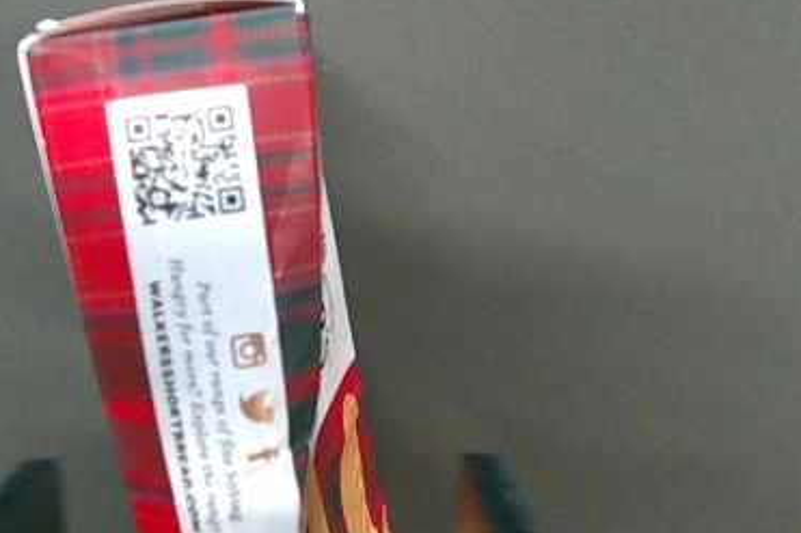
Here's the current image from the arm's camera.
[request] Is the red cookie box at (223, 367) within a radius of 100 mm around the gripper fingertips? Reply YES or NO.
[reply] YES
